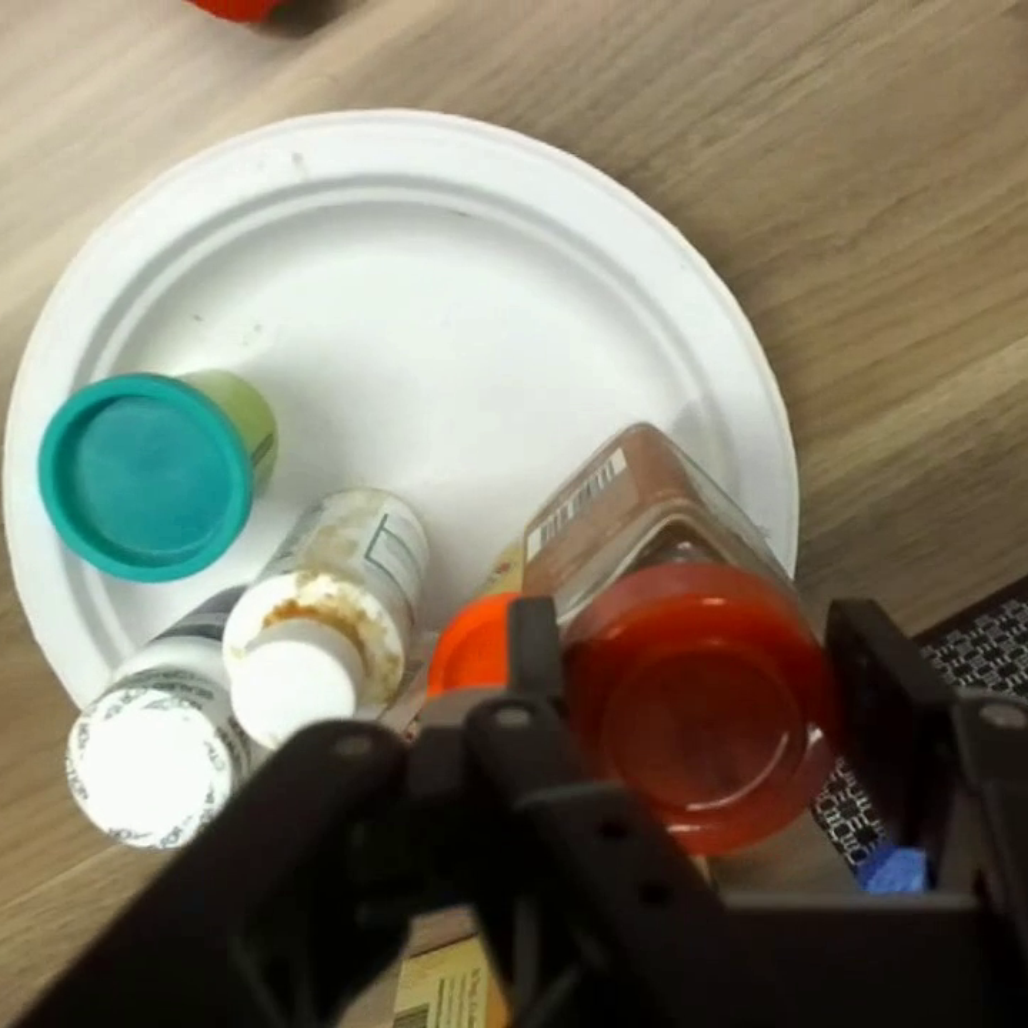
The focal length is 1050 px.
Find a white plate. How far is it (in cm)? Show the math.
Pixel: (466, 311)
Edges: (5, 448), (736, 304)
Span in the image = sqrt((736 - 5)^2 + (448 - 304)^2) = 745 px
Physical span ≈ 20.2 cm
Depth = focal length * physical span / span in the image = 1050 * 20.2 / 745 = 28.5 cm
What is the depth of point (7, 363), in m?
0.301
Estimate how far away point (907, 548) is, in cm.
30.4
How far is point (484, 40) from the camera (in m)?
0.267
